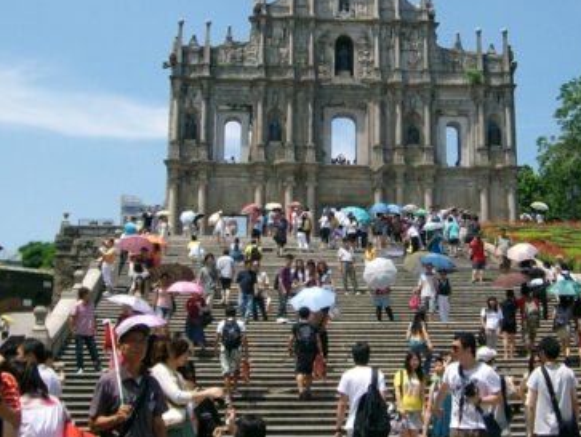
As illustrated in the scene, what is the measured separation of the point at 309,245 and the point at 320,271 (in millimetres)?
15213

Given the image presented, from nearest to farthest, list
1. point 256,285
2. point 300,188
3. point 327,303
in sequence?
1. point 327,303
2. point 256,285
3. point 300,188

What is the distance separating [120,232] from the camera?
41063 millimetres

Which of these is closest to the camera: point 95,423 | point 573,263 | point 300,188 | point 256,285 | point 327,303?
point 95,423

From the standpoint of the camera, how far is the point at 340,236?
1406 inches

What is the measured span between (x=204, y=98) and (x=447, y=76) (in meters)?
12.1

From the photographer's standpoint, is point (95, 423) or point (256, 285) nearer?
point (95, 423)

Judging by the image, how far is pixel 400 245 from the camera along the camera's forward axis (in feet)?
115

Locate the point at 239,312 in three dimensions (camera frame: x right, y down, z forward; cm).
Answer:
(-104, 193, 2258)

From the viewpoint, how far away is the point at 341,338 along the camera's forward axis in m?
21.2

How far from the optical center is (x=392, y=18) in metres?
53.6

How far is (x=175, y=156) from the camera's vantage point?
169 feet

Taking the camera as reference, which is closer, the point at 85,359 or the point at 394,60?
the point at 85,359

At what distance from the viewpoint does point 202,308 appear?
19942 millimetres

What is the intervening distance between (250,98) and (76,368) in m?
35.6

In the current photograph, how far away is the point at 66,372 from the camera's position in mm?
18197

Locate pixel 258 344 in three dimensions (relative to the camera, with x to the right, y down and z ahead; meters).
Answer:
(-0.59, 2.37, 20.69)

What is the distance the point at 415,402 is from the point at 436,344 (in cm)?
776

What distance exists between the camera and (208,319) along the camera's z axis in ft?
65.9

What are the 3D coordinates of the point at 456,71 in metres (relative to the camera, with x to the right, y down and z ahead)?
(8.37, -7.40, 53.87)

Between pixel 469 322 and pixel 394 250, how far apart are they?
1052 centimetres

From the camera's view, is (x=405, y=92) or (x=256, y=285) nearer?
(x=256, y=285)

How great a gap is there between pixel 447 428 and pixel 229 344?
18.6 ft
